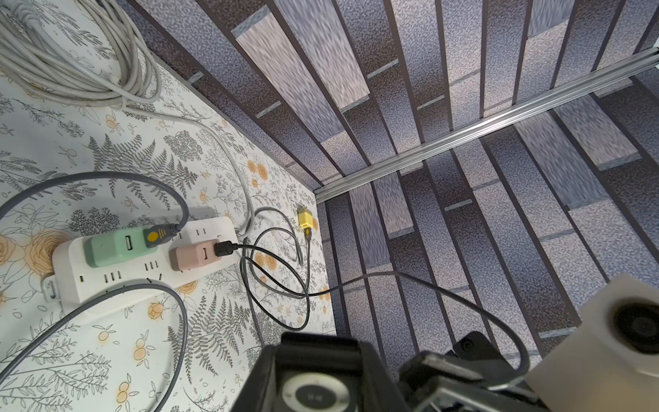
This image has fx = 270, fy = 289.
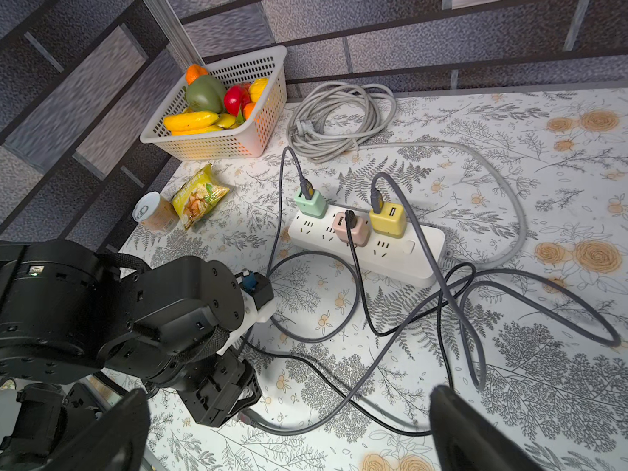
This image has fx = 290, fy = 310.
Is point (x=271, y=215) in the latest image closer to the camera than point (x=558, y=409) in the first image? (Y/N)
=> N
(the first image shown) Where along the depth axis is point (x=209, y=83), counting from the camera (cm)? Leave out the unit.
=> 54.1
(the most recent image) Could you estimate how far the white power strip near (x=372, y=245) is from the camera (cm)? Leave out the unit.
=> 41.7
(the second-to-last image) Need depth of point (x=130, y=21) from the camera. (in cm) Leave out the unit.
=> 39.9
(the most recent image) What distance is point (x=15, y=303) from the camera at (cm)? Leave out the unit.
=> 15.6
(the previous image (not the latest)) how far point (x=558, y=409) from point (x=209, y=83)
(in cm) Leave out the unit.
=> 62.9
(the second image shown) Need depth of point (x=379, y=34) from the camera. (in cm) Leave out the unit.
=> 56.5
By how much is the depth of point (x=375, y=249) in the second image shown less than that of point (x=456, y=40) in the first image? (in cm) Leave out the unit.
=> 17.6
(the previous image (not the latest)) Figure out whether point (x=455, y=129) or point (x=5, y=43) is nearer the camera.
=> point (x=5, y=43)
